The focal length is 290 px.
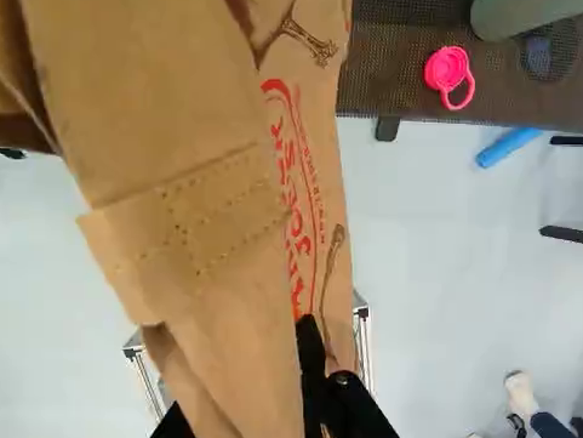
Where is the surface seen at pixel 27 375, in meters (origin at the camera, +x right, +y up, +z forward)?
(-1.218, -0.715, 1.161)

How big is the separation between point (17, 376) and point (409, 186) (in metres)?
1.91

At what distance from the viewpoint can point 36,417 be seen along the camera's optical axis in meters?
1.21

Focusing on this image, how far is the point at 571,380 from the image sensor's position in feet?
4.83

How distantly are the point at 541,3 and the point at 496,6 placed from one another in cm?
6.7

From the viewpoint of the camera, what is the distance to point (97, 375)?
1198mm

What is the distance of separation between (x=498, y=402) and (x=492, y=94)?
66.82 inches

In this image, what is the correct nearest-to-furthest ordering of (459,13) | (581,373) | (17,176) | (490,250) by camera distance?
(459,13) → (17,176) → (490,250) → (581,373)

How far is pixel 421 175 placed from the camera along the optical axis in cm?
116.5

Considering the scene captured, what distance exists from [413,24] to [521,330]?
1.53m

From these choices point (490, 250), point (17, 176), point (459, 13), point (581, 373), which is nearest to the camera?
point (459, 13)

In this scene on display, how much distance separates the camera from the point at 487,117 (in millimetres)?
481

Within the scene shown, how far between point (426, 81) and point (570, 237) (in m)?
1.15

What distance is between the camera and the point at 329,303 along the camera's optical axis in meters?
0.26

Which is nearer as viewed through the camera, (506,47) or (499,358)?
(506,47)

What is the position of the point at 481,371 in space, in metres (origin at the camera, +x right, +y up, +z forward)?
(0.947, -0.760, 1.398)

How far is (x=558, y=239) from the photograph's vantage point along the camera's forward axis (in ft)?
4.21

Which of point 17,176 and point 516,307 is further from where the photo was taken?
point 516,307

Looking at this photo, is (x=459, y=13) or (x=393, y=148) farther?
(x=393, y=148)

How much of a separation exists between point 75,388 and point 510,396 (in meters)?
2.14

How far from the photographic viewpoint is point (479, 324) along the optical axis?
4.387ft

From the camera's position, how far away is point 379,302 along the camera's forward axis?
126.2 cm

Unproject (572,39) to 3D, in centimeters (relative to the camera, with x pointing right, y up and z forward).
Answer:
(41.4, 26.3, 46.9)
